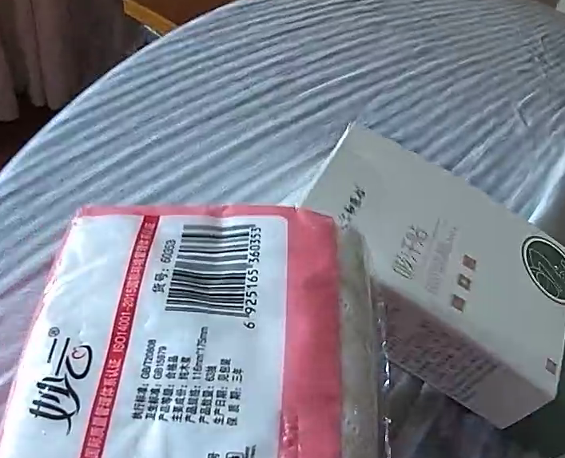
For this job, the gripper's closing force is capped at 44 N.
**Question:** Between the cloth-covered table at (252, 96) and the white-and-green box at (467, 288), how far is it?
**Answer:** roughly 15.5 cm

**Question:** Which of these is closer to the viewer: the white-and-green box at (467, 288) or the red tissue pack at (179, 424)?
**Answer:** the red tissue pack

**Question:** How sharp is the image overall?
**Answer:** Slightly soft and blurry

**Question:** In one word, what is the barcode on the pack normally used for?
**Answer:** Scanning

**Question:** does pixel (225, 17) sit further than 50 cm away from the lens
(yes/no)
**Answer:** no

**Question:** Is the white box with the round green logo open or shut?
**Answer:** The white box appears to be shut.

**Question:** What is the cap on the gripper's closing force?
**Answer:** 44 N

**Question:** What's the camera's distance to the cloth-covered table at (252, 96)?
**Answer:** roughly 24.7 cm

